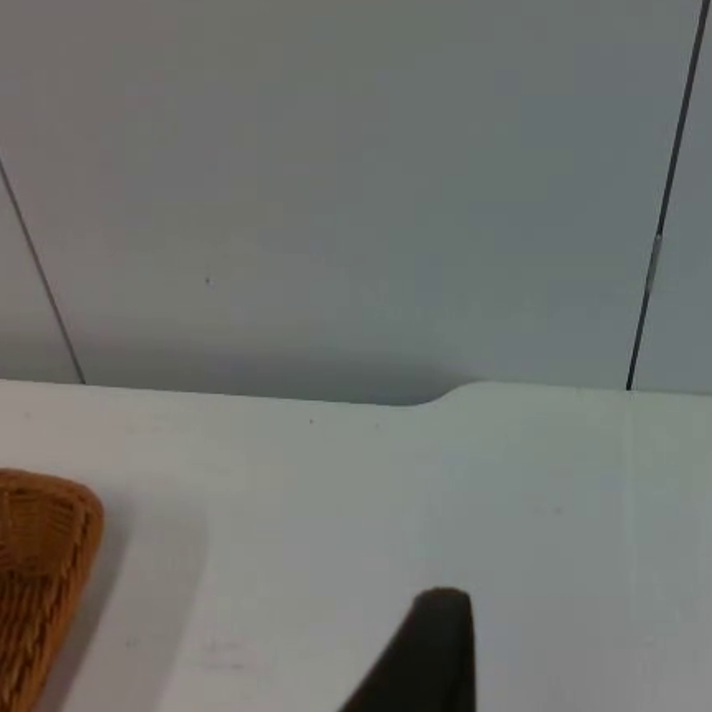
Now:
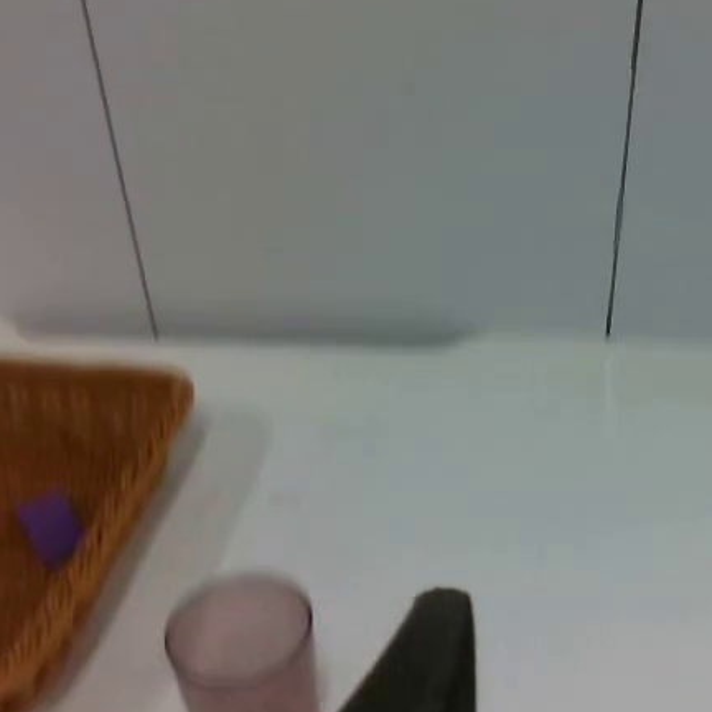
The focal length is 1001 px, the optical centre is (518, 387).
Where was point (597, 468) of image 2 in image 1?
[610, 605]
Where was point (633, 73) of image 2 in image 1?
[685, 102]
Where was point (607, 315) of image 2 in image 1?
[630, 364]
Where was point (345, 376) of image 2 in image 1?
[306, 443]
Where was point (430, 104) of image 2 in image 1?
[413, 129]
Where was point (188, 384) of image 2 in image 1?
[97, 508]
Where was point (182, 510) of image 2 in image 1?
[94, 667]
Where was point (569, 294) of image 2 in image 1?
[584, 342]
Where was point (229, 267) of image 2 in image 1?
[162, 298]
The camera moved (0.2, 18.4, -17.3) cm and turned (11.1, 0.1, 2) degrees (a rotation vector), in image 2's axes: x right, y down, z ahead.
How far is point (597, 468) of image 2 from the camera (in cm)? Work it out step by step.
In image 1: (610, 605)
Lens distortion: small
Corrected for the turn = (610, 605) rotated by (-11.1, -0.1, -2) degrees = (626, 816)
Shift in y = 816 − 468 = 348 px
Pixels from centre = 816 − 387 = 429 px
Depth = (focal length × move down − pixels from centre × move ahead) ÷ shift = (1001 × 18.4 − 429 × (-17.3)) ÷ 348 = (18418.4 − (-7421.7)) ÷ 348 = 25840.1 ÷ 348 = 74.3 cm
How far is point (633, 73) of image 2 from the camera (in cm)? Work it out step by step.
In image 1: (685, 102)
Lens distortion: small
Corrected for the turn = (685, 102) rotated by (-11.1, -0.1, -2) degrees = (671, 298)
Shift in y = 298 − 73 = 225 px
Pixels from centre = 298 − 387 = -89 px
Depth = (focal length × move down − pixels from centre × move ahead) ÷ shift = (1001 × 18.4 − (-89) × (-17.3)) ÷ 225 = (18418.4 − 1539.7) ÷ 225 = 16878.7 ÷ 225 = 75.0 cm
